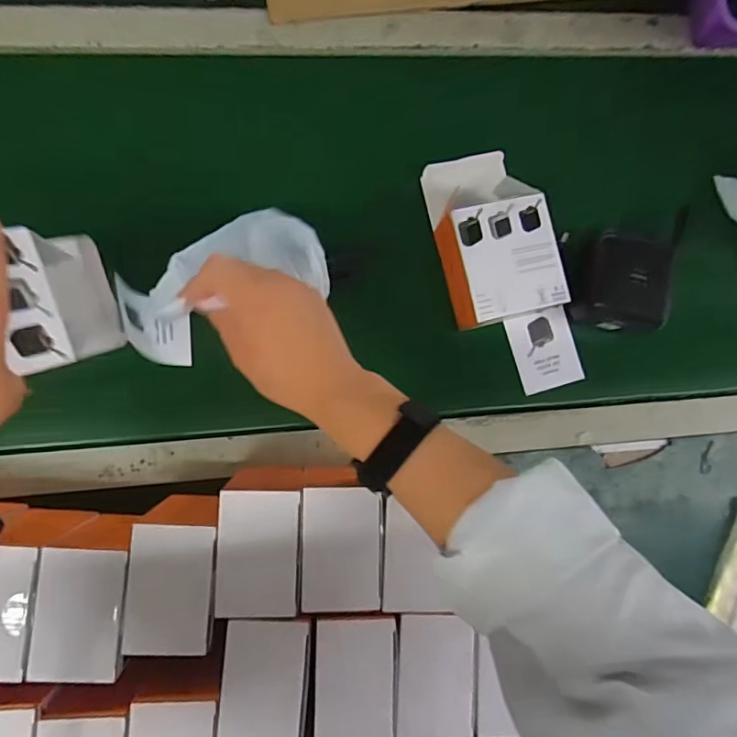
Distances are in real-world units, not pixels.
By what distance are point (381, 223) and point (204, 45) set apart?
0.853ft

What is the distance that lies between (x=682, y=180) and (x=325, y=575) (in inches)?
22.49

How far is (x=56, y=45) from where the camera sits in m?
0.52

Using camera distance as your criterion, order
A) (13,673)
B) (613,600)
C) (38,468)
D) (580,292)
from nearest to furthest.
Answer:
(613,600)
(13,673)
(38,468)
(580,292)

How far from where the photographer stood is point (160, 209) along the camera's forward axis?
2.010ft

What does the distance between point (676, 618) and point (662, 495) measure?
1.162 feet

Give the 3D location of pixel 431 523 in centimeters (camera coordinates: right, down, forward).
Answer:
(4.1, 10.1, 33.2)

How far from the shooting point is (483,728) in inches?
15.99

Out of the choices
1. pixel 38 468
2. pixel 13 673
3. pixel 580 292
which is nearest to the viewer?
pixel 13 673

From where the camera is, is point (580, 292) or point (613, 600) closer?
point (613, 600)

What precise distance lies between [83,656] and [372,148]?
56.2 cm

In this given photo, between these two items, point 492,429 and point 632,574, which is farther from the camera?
point 492,429

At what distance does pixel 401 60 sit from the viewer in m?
0.56

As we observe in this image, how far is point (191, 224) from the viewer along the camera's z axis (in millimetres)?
617

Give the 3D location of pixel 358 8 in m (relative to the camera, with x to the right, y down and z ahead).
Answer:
(-0.011, -0.395, 0.560)

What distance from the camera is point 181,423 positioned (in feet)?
1.96

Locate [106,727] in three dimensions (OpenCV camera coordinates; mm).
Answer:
(-194, 267, 379)

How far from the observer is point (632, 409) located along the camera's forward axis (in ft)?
1.87

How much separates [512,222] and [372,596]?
362mm

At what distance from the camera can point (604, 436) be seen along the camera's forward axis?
1.813 feet

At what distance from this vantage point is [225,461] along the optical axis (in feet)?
1.65

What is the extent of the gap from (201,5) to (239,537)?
0.54 meters
